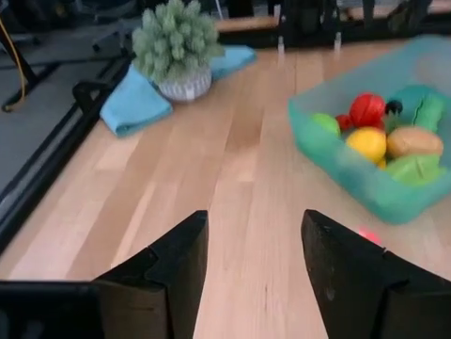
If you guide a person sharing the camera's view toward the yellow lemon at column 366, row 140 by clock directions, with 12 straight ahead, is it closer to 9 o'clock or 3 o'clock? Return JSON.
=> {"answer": "3 o'clock"}
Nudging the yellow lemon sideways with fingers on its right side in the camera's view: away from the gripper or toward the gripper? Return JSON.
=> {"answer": "toward the gripper"}
